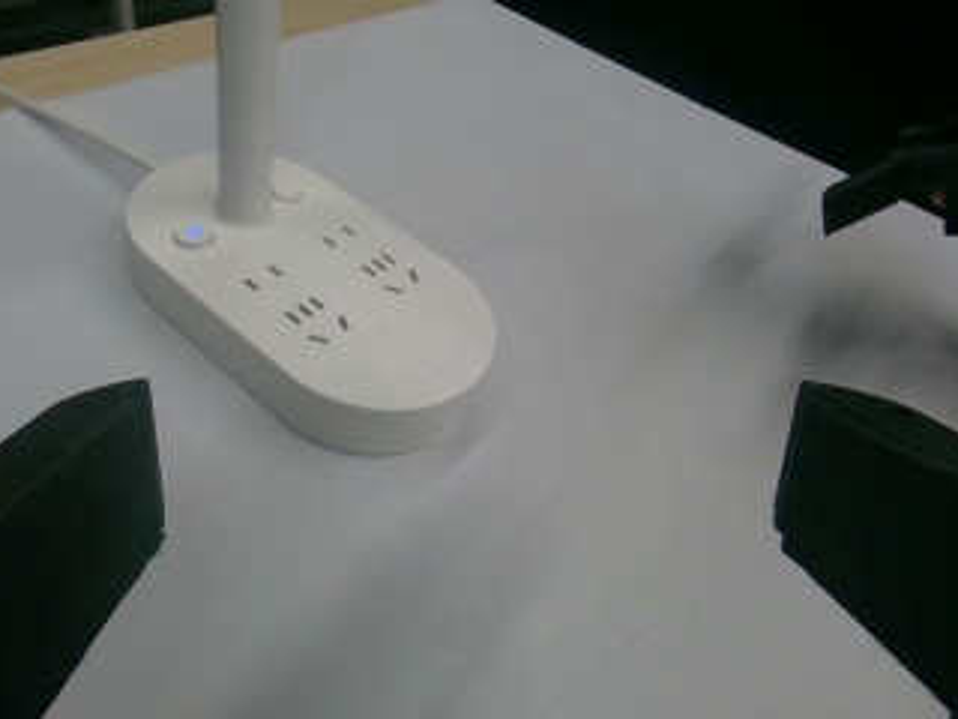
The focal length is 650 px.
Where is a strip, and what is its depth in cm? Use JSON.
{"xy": [309, 307], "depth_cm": 25.8}
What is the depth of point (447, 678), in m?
0.205
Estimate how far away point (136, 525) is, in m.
0.080
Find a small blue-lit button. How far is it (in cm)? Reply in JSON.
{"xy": [193, 235], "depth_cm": 26.8}
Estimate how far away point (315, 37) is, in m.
0.485
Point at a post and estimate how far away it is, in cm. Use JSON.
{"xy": [246, 106], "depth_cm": 24.3}
